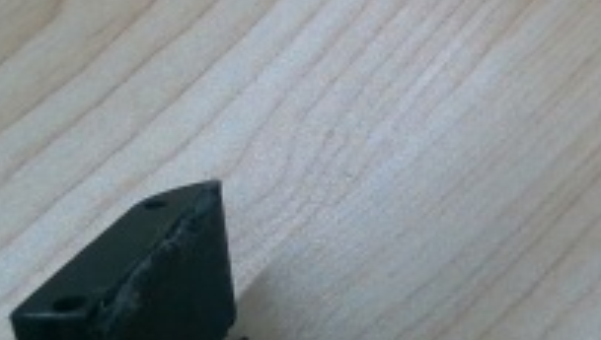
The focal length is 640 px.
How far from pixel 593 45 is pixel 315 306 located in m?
0.073

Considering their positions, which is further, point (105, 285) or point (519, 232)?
point (519, 232)

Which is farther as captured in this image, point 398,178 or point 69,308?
point 398,178

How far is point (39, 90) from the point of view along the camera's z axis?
13.4cm

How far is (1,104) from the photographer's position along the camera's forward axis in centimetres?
13.4

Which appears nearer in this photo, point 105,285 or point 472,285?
point 105,285

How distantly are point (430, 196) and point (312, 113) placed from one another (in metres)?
0.028

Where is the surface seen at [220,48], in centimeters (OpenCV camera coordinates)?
(-1.5, -2.3, 13.3)

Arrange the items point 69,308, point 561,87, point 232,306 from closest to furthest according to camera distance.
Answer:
point 69,308
point 232,306
point 561,87

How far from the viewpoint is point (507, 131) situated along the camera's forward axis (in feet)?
0.370

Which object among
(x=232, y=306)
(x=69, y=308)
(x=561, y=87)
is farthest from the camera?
(x=561, y=87)

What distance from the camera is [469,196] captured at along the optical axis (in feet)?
0.352

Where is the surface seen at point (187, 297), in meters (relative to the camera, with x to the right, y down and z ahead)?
(-0.013, 0.015, 0.079)

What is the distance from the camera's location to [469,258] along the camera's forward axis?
0.102 metres

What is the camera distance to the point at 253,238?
110mm

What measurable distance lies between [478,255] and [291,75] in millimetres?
50

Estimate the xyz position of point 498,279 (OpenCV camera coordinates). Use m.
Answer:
(0.032, 0.017, 0.099)

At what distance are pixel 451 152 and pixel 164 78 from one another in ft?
0.185

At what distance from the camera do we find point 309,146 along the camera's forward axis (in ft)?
0.387

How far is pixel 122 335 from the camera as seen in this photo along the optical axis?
0.210 ft

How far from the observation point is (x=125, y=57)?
0.135 metres

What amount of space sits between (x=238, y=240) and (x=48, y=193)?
3.5 centimetres
